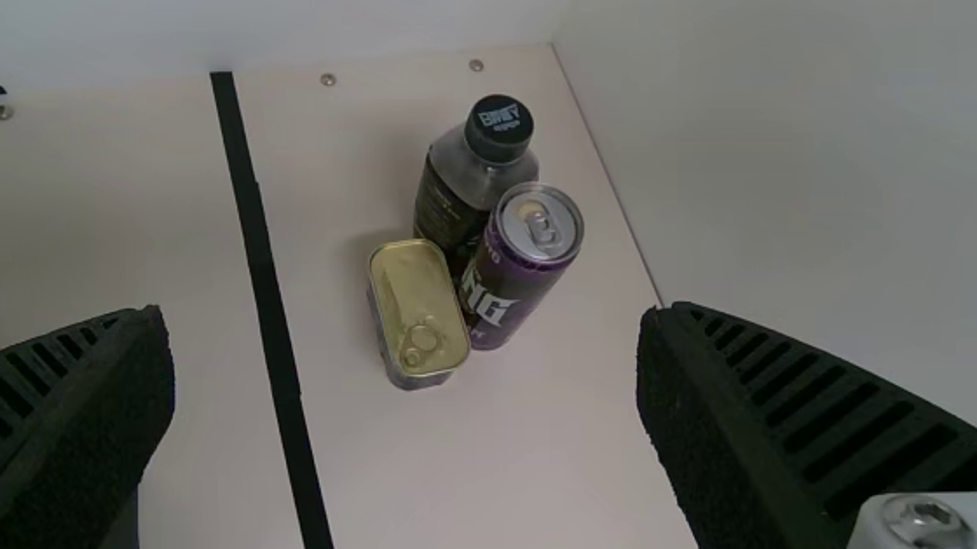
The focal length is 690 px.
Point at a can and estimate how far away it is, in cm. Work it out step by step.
Location: (536, 229)
Endpoints: (482, 241), (546, 292)
Size in pixels = sqrt((546 - 482)**2 + (292 - 241)**2) = 82 px
Physical size ~ 5.1 cm
Distance from the camera = focal length * physical size / size in pixels = 690 * 5.1 / 82 = 42.9 cm
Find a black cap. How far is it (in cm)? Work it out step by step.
Location: (498, 128)
Endpoints: (486, 158), (512, 98)
Size in pixels = sqrt((512 - 486)**2 + (158 - 98)**2) = 65 px
Physical size ~ 4.1 cm
Distance from the camera = focal length * physical size / size in pixels = 690 * 4.1 / 65 = 43.5 cm
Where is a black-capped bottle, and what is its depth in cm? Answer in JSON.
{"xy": [482, 157], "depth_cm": 42.0}
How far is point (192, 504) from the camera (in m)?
0.440
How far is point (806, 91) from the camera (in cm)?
40.4
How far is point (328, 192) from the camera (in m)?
0.557
